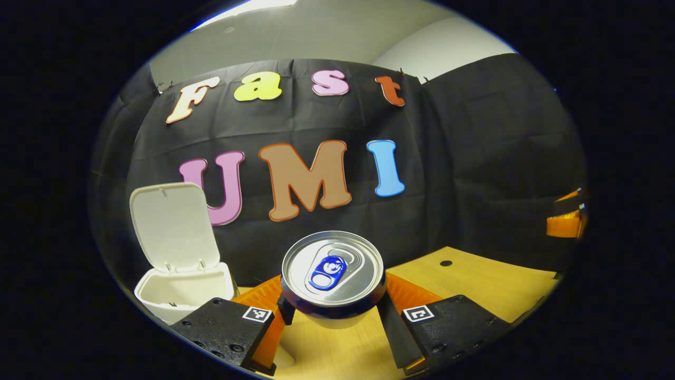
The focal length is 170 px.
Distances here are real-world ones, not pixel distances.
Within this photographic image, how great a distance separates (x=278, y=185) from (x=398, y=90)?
2.628ft

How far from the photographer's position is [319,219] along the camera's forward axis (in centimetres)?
61.1

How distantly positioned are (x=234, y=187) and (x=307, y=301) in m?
0.574

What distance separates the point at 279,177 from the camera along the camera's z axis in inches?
21.75

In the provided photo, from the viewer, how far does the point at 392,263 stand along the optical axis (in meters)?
0.663

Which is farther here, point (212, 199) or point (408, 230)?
point (408, 230)

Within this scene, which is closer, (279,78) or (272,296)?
(272,296)

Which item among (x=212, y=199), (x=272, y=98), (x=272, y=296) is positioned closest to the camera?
(x=272, y=296)

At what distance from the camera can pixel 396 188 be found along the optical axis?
0.656 m

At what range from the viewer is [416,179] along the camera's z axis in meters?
0.658

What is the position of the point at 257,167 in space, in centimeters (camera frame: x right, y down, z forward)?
(-28.5, -10.0, 54.1)

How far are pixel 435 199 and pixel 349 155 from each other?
443 millimetres

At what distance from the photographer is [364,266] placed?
0.087m

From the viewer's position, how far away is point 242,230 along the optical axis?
52.7 cm

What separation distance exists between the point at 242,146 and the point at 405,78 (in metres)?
0.912

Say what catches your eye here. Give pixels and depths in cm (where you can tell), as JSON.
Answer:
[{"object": "desktop", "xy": [474, 280]}, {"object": "pop can", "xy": [333, 277], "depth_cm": 8.2}]

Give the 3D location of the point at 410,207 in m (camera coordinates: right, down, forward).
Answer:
(0.309, 0.075, 0.660)

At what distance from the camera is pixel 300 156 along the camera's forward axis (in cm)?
58.1
